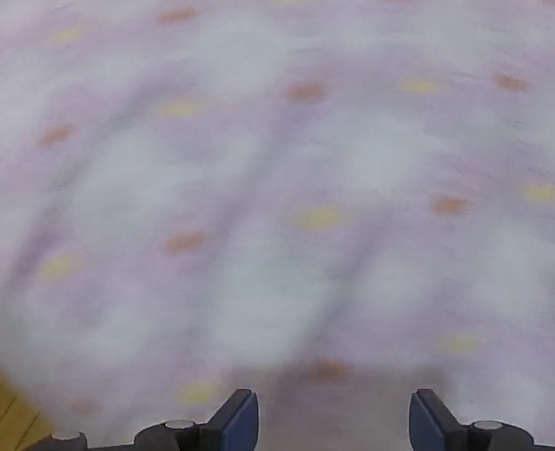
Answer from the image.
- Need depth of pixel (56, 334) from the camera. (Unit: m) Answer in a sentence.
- Pixel (56, 334) appears at a camera distance of 0.19m.
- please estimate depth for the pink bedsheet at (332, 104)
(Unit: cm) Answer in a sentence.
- Along the camera's viewing axis, the pink bedsheet at (332, 104) is 23cm out.
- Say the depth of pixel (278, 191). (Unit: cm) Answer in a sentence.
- From the lens, pixel (278, 191) is about 21cm away.
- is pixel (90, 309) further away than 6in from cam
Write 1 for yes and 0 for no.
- 1
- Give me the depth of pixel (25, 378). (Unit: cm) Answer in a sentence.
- From the lens, pixel (25, 378) is about 20cm away.
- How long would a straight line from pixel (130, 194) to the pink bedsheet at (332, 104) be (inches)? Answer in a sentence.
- Measured point to point, pixel (130, 194) and the pink bedsheet at (332, 104) are 4in apart.
